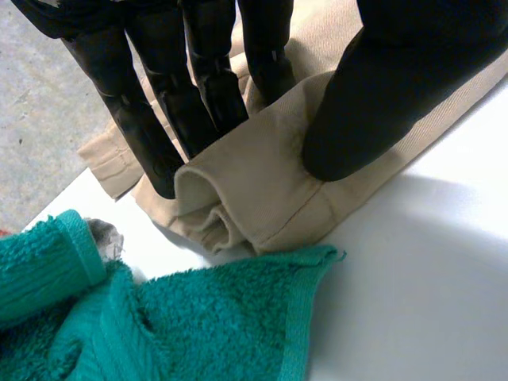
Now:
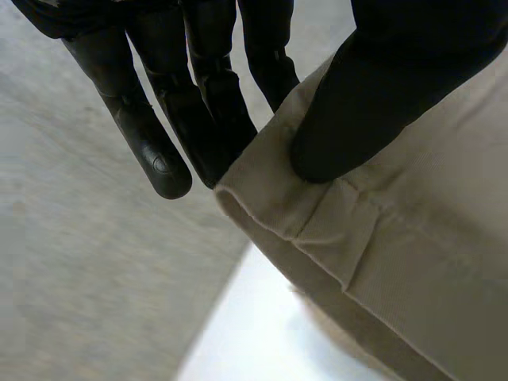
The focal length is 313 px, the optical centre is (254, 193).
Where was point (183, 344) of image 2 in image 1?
[65, 172]
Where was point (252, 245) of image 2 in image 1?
hidden
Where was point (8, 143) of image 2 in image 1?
out of view
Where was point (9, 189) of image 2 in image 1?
out of view
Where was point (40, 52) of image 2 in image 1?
out of view
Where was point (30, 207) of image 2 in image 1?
out of view
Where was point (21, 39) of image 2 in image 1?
out of view
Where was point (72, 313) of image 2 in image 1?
out of view
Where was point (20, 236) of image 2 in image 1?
out of view
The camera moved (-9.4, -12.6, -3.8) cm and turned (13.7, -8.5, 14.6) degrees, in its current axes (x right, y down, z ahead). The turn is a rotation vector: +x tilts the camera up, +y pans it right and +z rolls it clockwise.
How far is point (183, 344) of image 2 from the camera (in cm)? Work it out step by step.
In image 1: (65, 172)
Lens distortion: small
With the camera's turn undone = (65, 172) rotated by (-13.7, 8.5, -14.6) degrees = (129, 286)
Shift in y = 286 - 344 = -58 px
Pixels from centre = 286 - 193 = 93 px
Depth = (focal length × move down - pixels from centre × move ahead) / shift = (313 × (-12.6) - 93 × (-3.8)) / (-58) = (-3943.8 - (-353.4)) / (-58) = -3590.4 / (-58) = 61.9 cm
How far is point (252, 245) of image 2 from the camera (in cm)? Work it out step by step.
In image 1: hidden, so can't triangulate
Depth ≈ 68.6 cm
